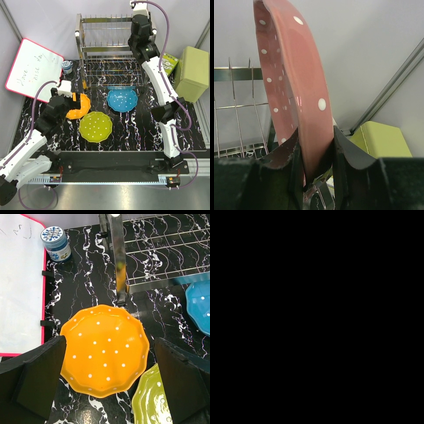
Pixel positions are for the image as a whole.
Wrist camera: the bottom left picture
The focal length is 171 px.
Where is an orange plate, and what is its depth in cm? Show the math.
Position in the image: (105, 349)
Endpoints: (104, 304), (105, 397)
Size in the image = √((105 − 104)² + (397 − 304)²) = 93 px
Real size ≈ 19.3 cm
Depth = focal length × real size / size in the image = 171 × 19.3 / 93 = 35.5 cm
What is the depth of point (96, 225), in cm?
55.3
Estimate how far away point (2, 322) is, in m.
0.331
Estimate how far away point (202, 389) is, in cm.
7.5
